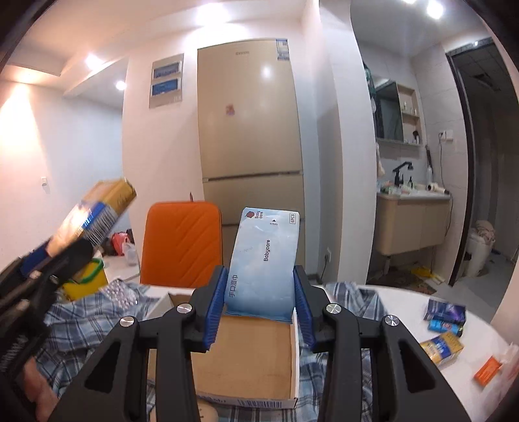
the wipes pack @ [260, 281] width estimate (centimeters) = 3.7
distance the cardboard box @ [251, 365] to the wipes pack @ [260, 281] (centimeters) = 21.3
